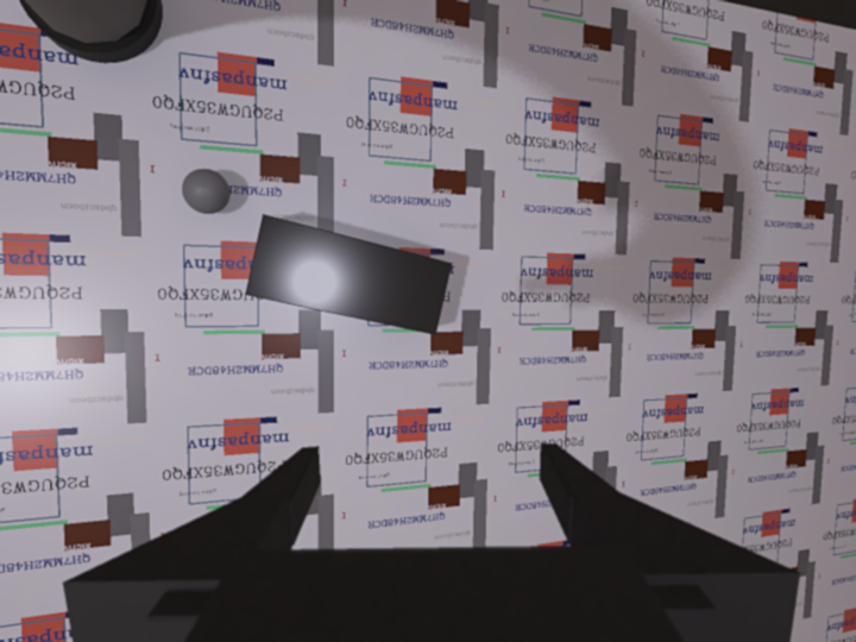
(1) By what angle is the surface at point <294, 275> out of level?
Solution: approx. 0 deg
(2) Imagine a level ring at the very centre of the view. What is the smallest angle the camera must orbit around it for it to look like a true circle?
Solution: approx. 16 deg
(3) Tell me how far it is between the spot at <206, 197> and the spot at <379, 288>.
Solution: approx. 0.147 metres
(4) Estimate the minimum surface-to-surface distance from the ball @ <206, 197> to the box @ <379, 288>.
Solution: approx. 0.030 metres
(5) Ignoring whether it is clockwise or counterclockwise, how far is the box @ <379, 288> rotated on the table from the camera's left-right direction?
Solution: approx. 13 deg
